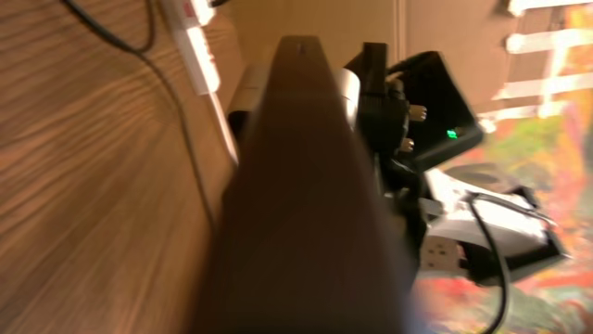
> What depth would a depth sensor at the camera report for pixel (x=444, y=259)? No need to be exact.
Around 40 centimetres.
> Between pixel (x=51, y=296) and pixel (x=524, y=210), how much farther out is the latter? No need to be exact.
Around 15 centimetres.
> What depth does the camera see pixel (x=390, y=42) at? No need to be exact.
Around 81 centimetres.
> Which of pixel (x=161, y=23) and pixel (x=146, y=169) is at the greater distance from the camera?
Pixel (x=161, y=23).
